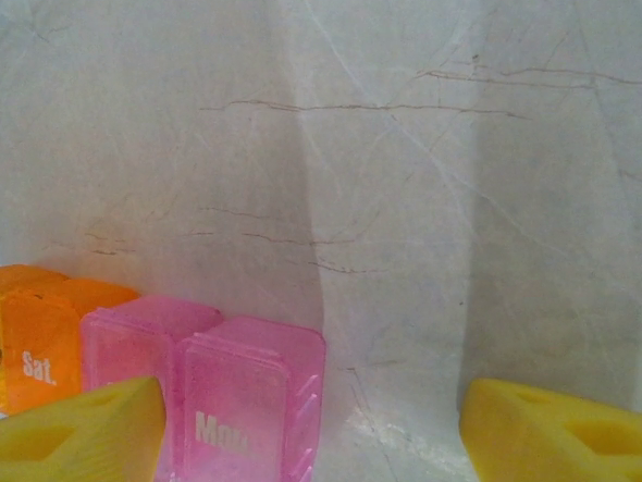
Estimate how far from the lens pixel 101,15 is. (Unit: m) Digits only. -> 0.114
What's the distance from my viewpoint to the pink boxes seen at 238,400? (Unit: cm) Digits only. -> 9.1
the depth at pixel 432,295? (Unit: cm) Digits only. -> 9.2
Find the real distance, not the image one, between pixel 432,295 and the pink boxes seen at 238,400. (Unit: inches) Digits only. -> 1.9
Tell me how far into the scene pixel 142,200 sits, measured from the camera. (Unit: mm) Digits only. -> 118
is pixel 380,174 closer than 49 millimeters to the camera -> No
